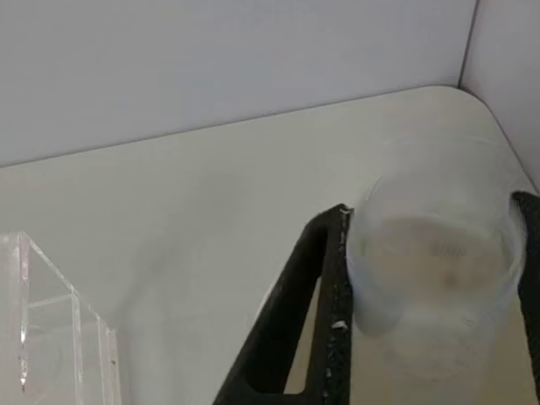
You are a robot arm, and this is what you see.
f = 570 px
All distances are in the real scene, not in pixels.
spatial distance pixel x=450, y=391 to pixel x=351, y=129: 18.4 cm
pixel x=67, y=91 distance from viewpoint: 27.1 cm
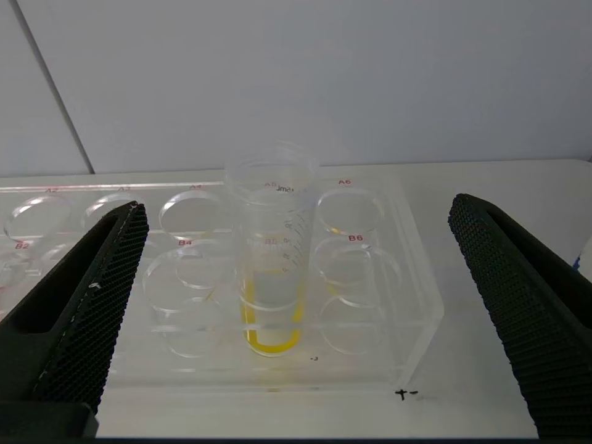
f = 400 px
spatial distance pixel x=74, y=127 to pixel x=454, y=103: 27.1 cm
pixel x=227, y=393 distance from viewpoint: 19.6 cm
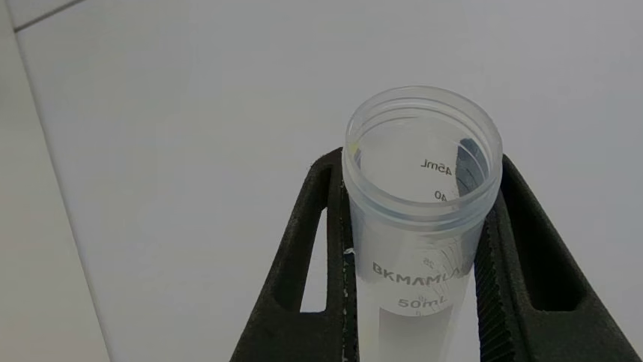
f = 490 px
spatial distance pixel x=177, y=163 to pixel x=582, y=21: 28.6 cm
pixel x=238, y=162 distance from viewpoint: 34.7 cm
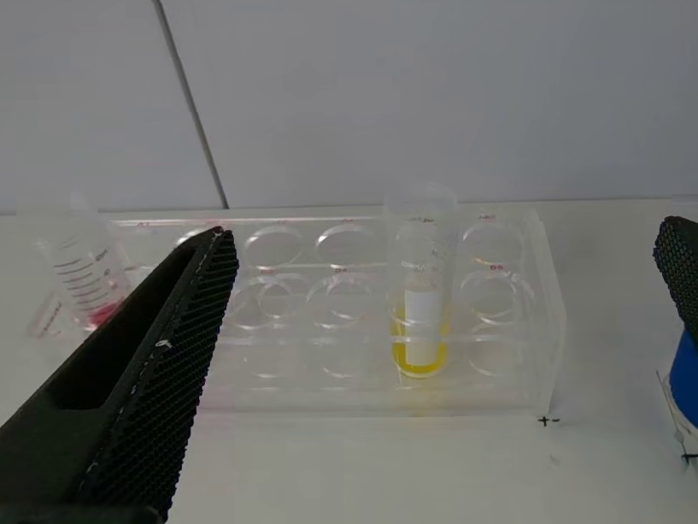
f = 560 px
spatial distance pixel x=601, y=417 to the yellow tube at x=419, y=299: 12.2 cm
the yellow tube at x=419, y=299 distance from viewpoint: 23.4 cm
